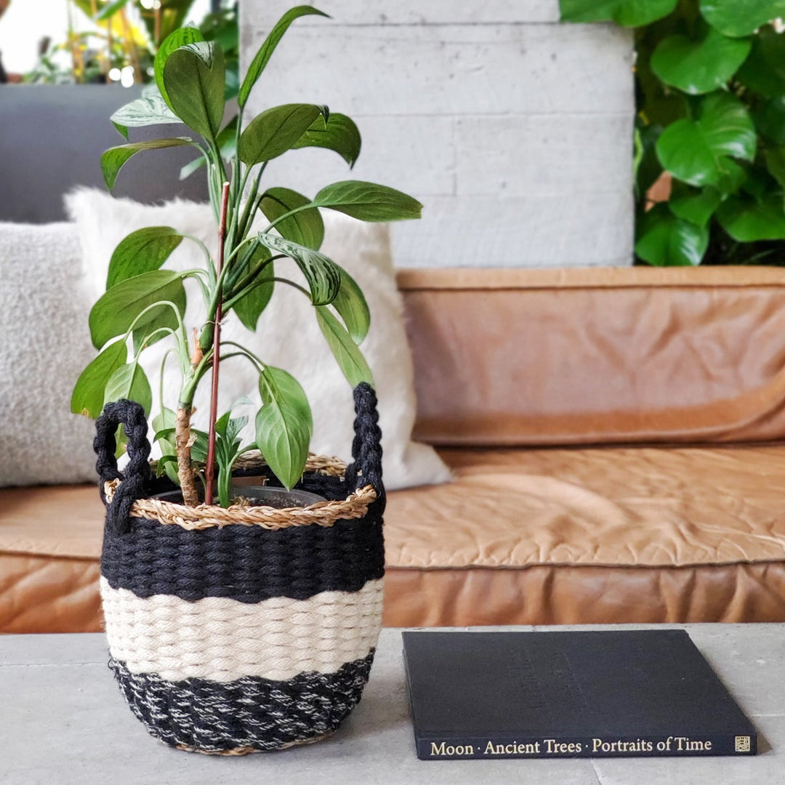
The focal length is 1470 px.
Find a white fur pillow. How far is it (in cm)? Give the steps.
Position in the image: (283, 330)
Edge pixels: (69, 195), (449, 474)
Apparent size = sqrt((449 - 69)^2 + (474 - 195)^2) = 471 px
Physical size: about 73.9 cm
Depth = focal length * physical size / apparent size = 1470 * 73.9 / 471 = 230.6 cm
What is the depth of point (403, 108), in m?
3.127
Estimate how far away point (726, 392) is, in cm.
271.5
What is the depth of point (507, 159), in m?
3.162
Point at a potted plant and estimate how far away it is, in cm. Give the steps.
Position in the image: (236, 560)
Edge pixels: (214, 44), (236, 753)
Apparent size = sqrt((236 - 214)^2 + (753 - 44)^2) = 709 px
Physical size: about 61.3 cm
Depth = focal length * physical size / apparent size = 1470 * 61.3 / 709 = 127.1 cm
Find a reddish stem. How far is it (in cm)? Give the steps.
Position in the image: (216, 347)
Edge pixels: (208, 503), (225, 183)
Apparent size = sqrt((225 - 208)^2 + (503 - 183)^2) = 320 px
Physical size: about 28.3 cm
Depth = focal length * physical size / apparent size = 1470 * 28.3 / 320 = 130.0 cm
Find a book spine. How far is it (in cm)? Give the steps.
Position in the image: (586, 747)
Edge pixels: (417, 749), (756, 745)
Apparent size = sqrt((756 - 417)^2 + (749 - 745)^2) = 339 px
Physical size: about 30.1 cm
Depth = focal length * physical size / apparent size = 1470 * 30.1 / 339 = 130.5 cm
